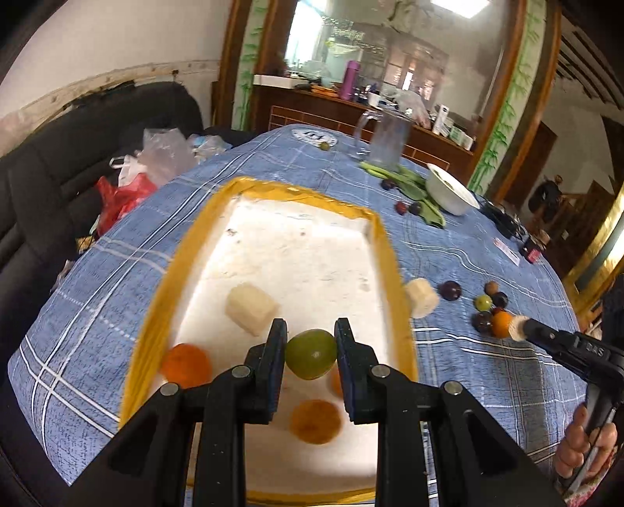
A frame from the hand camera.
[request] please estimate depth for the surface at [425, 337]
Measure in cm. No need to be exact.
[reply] Around 22 centimetres.
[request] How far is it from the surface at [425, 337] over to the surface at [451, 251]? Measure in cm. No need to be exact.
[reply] Somewhere around 19 centimetres.
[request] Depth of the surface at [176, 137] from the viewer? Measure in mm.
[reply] Approximately 594 millimetres.
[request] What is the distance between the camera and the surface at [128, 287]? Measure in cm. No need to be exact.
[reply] I'd say 17 centimetres.
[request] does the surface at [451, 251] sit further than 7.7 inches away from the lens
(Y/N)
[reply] Y
